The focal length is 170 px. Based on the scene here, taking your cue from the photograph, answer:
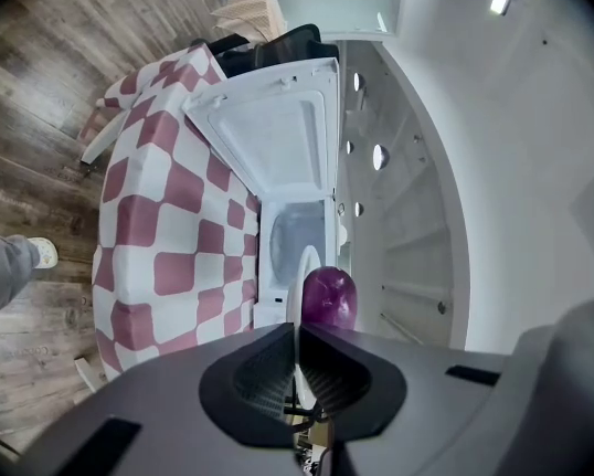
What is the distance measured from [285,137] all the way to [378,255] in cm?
558.5

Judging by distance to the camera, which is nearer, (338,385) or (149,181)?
(338,385)

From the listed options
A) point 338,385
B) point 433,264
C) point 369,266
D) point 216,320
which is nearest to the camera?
point 338,385

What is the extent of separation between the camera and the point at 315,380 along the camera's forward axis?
0.084 metres

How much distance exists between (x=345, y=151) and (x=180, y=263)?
6.755 m

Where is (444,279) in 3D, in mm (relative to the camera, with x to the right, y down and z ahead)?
(2584, 736, 2350)

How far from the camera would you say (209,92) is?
18.7 cm

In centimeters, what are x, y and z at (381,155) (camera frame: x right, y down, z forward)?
(165.7, -161.2, 287.7)

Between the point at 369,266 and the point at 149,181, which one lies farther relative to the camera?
the point at 369,266

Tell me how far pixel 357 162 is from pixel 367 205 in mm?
1605

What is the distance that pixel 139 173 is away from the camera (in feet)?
0.526

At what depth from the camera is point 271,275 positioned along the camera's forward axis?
51.6cm

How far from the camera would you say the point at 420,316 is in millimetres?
2845

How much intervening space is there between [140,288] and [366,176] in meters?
6.212

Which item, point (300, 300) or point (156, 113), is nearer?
point (300, 300)

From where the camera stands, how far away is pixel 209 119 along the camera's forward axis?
0.225 meters

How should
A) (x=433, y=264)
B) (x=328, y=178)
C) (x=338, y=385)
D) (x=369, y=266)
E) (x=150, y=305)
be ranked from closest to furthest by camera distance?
(x=338, y=385), (x=150, y=305), (x=328, y=178), (x=433, y=264), (x=369, y=266)

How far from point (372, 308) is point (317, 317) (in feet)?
18.941

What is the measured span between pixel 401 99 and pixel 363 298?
5.527 meters

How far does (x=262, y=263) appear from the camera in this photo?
522 mm

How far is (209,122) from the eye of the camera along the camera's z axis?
0.229m

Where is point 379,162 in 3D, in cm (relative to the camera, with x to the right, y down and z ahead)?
(163.1, -147.8, 295.5)

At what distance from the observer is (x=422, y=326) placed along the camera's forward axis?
106.55 inches
